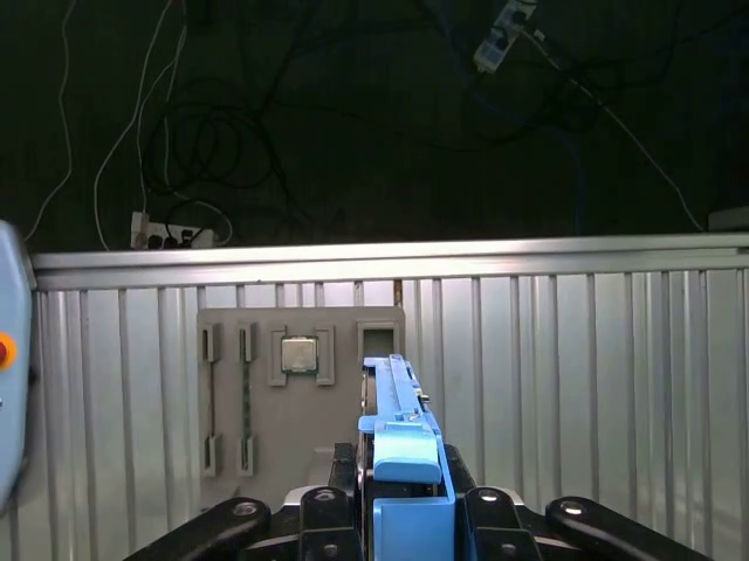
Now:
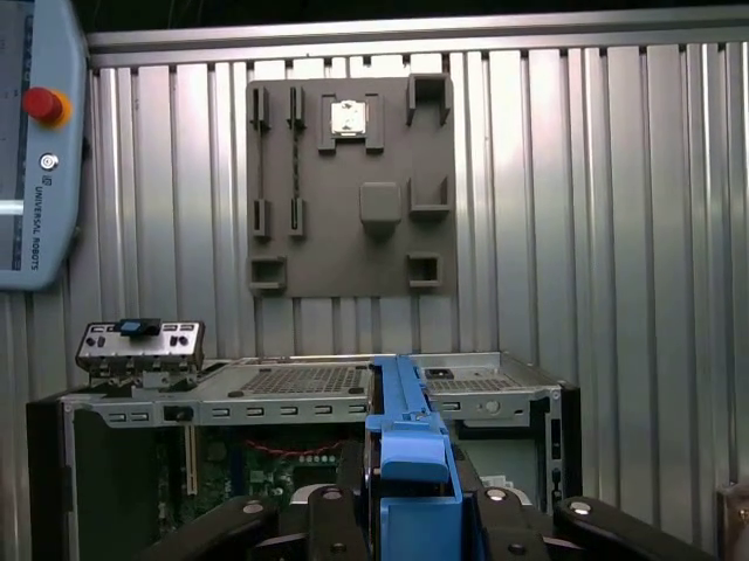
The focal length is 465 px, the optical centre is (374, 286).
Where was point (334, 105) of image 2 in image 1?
[284, 341]
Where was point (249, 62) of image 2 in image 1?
[200, 287]
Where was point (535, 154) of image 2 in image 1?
[485, 381]
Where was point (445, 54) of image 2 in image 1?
[397, 280]
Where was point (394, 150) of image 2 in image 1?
[345, 383]
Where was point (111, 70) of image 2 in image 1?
[60, 293]
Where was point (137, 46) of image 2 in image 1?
[85, 269]
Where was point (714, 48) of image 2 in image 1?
[658, 276]
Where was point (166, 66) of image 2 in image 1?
[116, 289]
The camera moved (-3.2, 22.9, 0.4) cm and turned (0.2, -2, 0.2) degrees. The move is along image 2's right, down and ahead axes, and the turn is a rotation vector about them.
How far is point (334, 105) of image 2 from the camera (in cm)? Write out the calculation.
Same point in image 1: (284, 341)
Lens distortion: small
Corrected for the turn = (284, 341) rotated by (-0.2, 2, -0.2) degrees = (301, 343)
Shift in y = 343 − 105 = 238 px
Pixels from centre = 343 − 286 = 57 px
Depth = (focal length × move down − pixels from centre × move ahead) ÷ shift = (465 × 22.9 − 57 × 0.4) ÷ 238 = (10648.5 − 22.8) ÷ 238 = 10625.7 ÷ 238 = 44.6 cm
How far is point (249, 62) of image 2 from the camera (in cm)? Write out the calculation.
Same point in image 1: (200, 287)
Lens distortion: small
Corrected for the turn = (200, 287) rotated by (-0.2, 2, -0.2) degrees = (218, 289)
Shift in y = 289 − 62 = 227 px
Pixels from centre = 289 − 286 = 3 px
Depth = (focal length × move down − pixels from centre × move ahead) ÷ shift = (465 × 22.9 − 3 × 0.4) ÷ 227 = (10648.5 − 1.2) ÷ 227 = 10647.3 ÷ 227 = 46.9 cm
